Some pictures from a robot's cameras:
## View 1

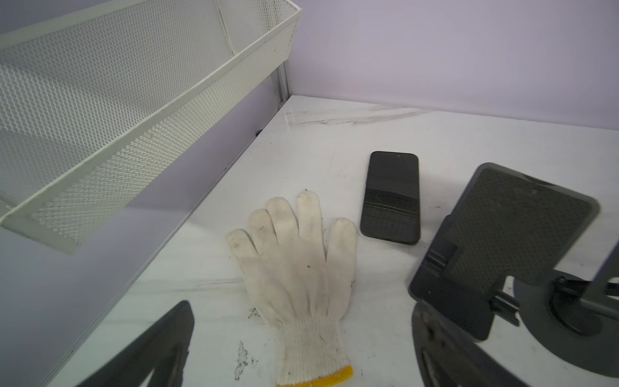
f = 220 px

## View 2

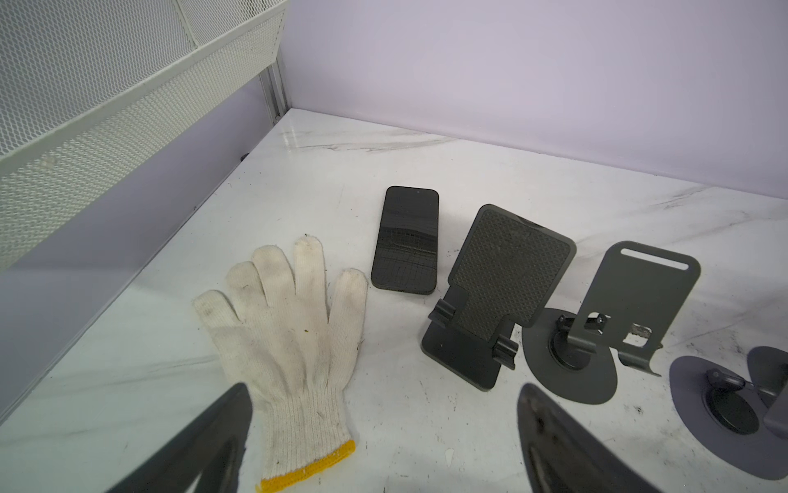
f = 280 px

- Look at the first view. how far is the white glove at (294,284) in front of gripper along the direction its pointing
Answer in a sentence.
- The along-axis distance from the fingertips to the white glove at (294,284) works out to 111 mm.
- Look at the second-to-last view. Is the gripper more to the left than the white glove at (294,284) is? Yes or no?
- No.
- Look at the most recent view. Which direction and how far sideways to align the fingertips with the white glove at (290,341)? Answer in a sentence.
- The left-right offset of the white glove at (290,341) with respect to the end effector is 91 mm left.
